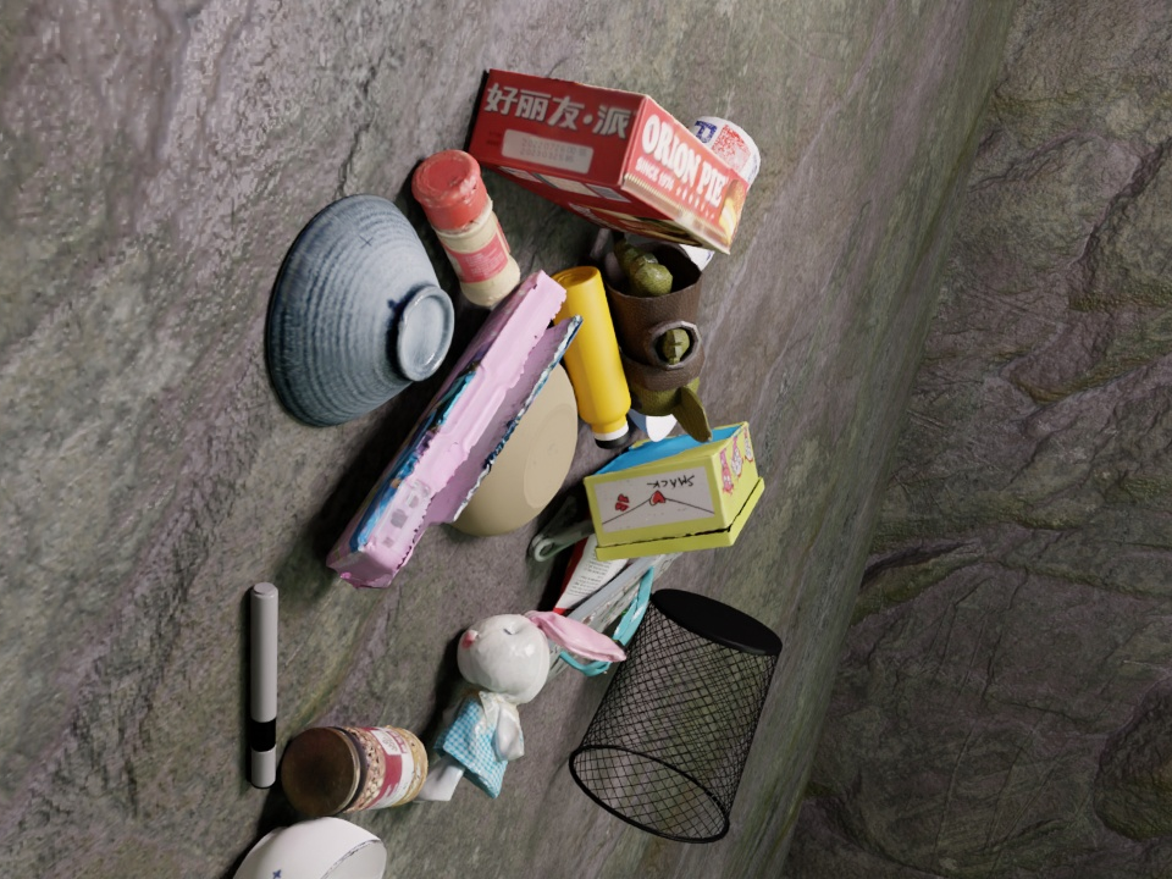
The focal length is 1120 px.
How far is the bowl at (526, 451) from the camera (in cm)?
84.2
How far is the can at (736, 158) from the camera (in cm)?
95.6
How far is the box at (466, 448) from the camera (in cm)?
72.0
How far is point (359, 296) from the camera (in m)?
0.605
